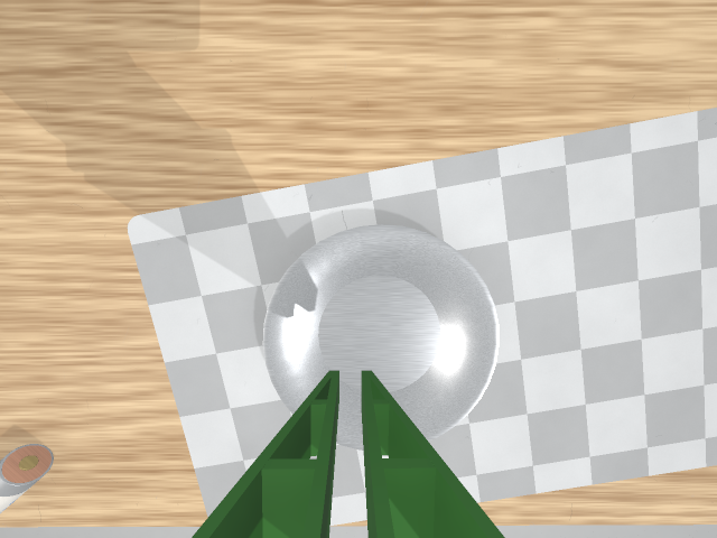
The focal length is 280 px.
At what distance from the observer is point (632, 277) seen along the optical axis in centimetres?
18.1

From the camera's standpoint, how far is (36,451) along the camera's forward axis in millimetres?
191

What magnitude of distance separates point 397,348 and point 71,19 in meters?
0.280

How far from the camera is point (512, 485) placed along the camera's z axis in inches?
7.88

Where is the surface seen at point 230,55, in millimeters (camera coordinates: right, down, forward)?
(-77, -128, 165)

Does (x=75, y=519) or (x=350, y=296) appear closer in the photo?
(x=350, y=296)

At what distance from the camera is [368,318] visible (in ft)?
0.593

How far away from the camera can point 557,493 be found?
20.2cm

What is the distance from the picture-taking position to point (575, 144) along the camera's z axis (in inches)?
6.72

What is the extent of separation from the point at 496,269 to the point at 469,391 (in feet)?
0.262

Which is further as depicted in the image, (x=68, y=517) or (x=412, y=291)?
(x=68, y=517)

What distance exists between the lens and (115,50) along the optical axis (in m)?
0.165

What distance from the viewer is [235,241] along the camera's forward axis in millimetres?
178

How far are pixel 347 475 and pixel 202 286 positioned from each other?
0.552ft

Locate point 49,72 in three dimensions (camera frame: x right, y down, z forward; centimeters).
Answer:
(-18.6, -11.8, 16.6)

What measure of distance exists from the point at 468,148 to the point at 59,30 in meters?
0.254
